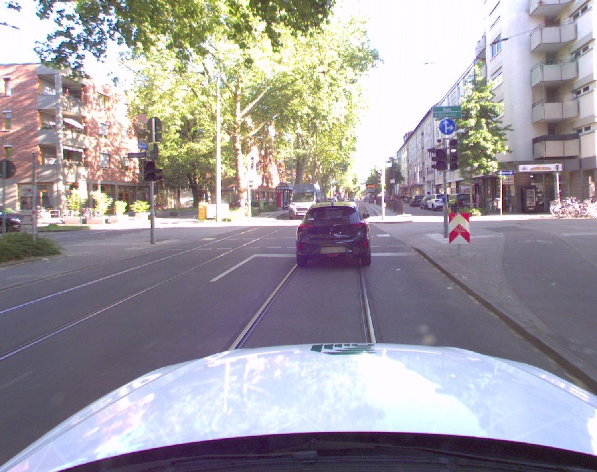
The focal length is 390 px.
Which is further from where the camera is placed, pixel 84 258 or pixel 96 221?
pixel 96 221

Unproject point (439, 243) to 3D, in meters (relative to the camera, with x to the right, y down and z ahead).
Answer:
(4.33, 0.22, 11.46)

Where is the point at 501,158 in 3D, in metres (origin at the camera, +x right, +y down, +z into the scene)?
(17.13, -6.37, 30.47)

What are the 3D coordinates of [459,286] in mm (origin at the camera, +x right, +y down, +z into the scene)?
(2694, 822, 6294)

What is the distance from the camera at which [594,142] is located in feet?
75.5

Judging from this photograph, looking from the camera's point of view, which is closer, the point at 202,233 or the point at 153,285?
the point at 153,285

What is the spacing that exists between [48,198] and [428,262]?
6028 cm

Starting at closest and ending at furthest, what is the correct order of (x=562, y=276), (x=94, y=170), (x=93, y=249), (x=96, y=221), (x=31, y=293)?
1. (x=562, y=276)
2. (x=31, y=293)
3. (x=93, y=249)
4. (x=96, y=221)
5. (x=94, y=170)

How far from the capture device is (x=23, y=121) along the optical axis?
35.5 m

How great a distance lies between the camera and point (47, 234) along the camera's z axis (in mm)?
12623

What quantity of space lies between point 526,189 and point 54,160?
40617mm

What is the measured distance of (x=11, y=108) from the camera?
35.6 meters

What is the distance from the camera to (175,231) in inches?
843

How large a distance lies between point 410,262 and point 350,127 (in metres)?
47.0

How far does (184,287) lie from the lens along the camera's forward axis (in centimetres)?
722

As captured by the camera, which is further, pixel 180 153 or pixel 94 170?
pixel 180 153

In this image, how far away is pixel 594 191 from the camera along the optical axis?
24369 mm

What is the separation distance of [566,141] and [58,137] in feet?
134

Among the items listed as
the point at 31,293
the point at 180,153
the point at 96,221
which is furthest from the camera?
the point at 180,153

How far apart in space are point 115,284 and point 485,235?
11.3 meters

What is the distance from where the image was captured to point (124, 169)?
4507 centimetres

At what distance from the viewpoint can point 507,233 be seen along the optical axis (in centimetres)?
1345

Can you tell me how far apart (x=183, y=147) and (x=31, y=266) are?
3858 cm
